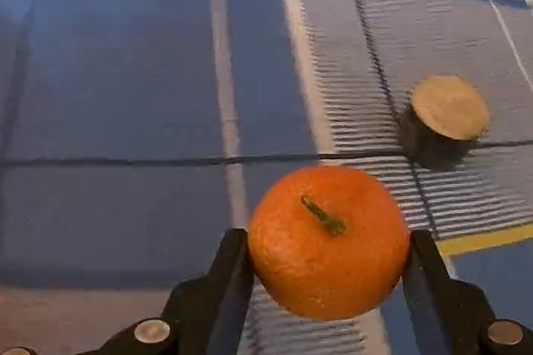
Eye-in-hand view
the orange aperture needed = 0.036 meters
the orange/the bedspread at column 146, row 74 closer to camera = The orange
